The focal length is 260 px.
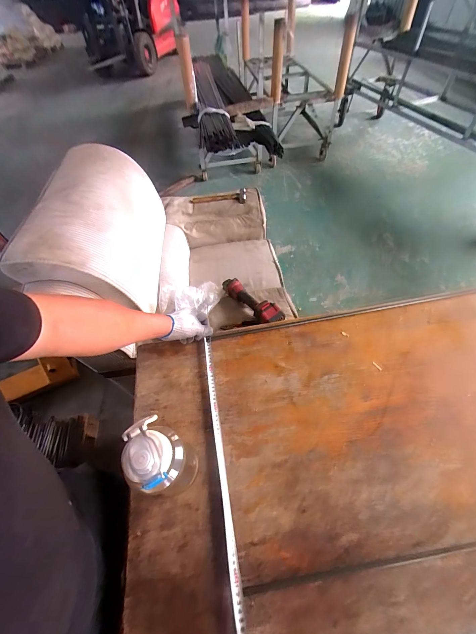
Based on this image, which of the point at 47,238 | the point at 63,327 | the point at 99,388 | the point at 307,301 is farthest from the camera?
the point at 307,301

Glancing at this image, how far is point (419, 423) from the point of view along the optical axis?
1.956 ft

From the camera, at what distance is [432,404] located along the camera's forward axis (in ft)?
2.024

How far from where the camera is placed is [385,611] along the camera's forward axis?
0.436 metres

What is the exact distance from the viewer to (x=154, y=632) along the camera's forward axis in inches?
17.22

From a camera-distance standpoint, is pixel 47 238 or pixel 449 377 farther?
pixel 47 238

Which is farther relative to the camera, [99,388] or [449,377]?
[99,388]

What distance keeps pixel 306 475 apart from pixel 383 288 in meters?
1.703

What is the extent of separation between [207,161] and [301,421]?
2.518 meters

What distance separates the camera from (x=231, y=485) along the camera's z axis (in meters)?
0.549

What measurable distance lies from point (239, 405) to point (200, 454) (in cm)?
13.8

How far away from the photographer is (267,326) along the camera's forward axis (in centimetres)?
76.2

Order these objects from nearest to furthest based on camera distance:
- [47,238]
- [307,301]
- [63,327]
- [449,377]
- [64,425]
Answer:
[63,327] < [449,377] < [47,238] < [64,425] < [307,301]

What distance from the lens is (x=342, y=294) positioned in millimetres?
1809

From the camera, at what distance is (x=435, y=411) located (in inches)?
23.89

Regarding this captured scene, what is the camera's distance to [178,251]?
1.338 meters

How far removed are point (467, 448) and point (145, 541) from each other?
2.243 feet

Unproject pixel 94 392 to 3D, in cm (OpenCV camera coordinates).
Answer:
(-77.6, 40.7, 140.9)

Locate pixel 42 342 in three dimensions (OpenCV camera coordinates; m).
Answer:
(-0.273, 0.036, 0.364)

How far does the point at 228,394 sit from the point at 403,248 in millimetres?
1856

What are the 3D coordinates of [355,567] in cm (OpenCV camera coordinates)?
(21.1, 44.8, 46.7)

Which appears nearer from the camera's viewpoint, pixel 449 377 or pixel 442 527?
pixel 442 527

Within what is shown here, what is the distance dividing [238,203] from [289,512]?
1.476 metres
